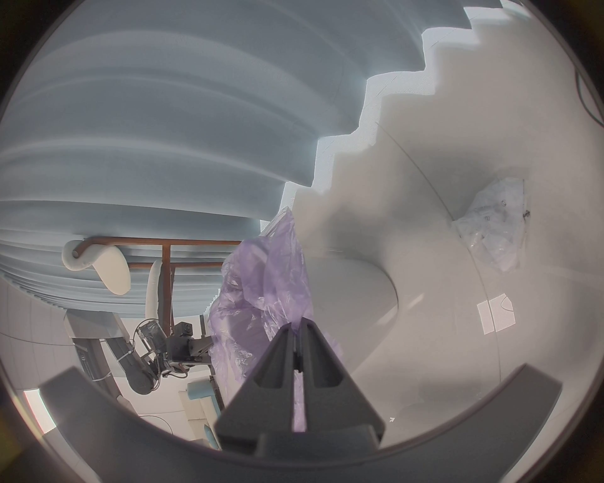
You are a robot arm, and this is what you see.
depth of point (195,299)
Point (195,299) appears at a camera distance of 142.1 centimeters.
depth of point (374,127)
Point (374,127) appears at a camera distance of 30.1 centimeters.
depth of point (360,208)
Point (360,208) appears at a camera distance of 33.9 centimeters.
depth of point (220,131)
Point (220,131) appears at a camera distance of 26.0 centimeters.
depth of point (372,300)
Point (372,300) appears at a camera distance of 21.3 centimeters.
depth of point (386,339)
Point (386,339) appears at a camera distance of 27.1 centimeters.
